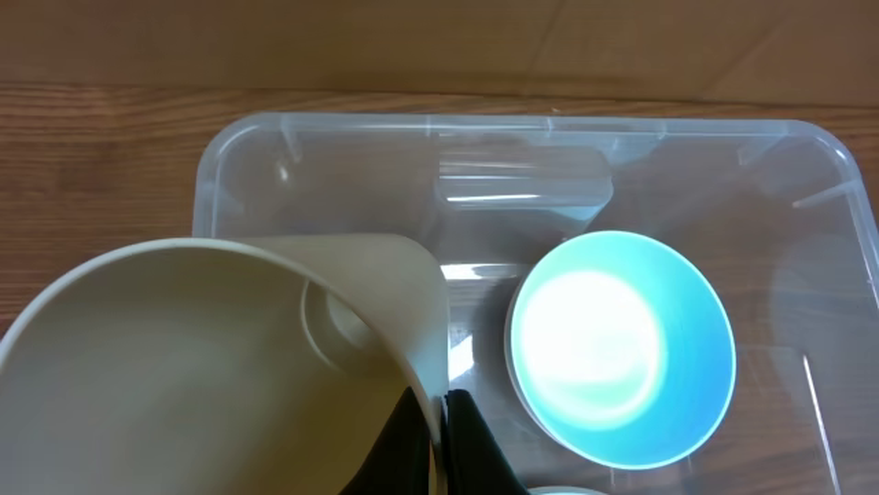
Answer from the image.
Prompt: Does the blue bowl measure less than 6.4 cm from side to side? Yes or no?
Response: No

Prompt: What is the depth value of the container at (484, 220)?
Response: Depth: 24.7 cm.

Prompt: Could you estimate how far the blue bowl is from the camera?
Response: 26.1 cm.

